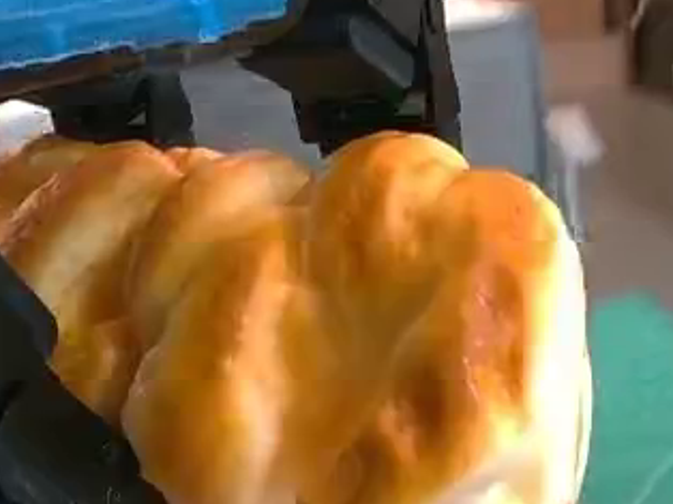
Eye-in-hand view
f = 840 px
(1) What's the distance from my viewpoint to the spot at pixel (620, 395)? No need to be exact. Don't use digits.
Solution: Forty-two centimetres.
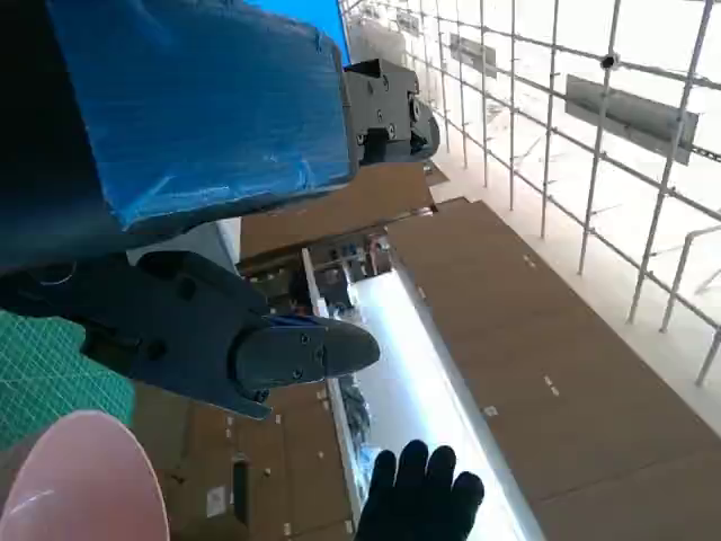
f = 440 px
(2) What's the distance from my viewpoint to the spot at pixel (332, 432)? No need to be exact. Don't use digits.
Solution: Two hundred twenty-three centimetres.
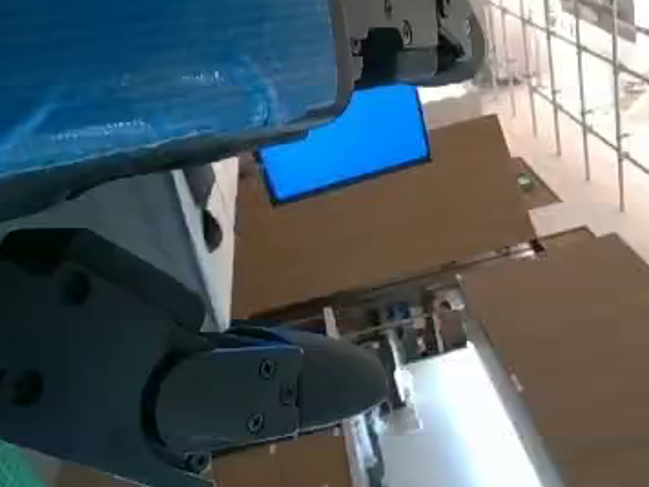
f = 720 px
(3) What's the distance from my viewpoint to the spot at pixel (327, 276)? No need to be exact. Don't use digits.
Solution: Four hundred thirteen centimetres.
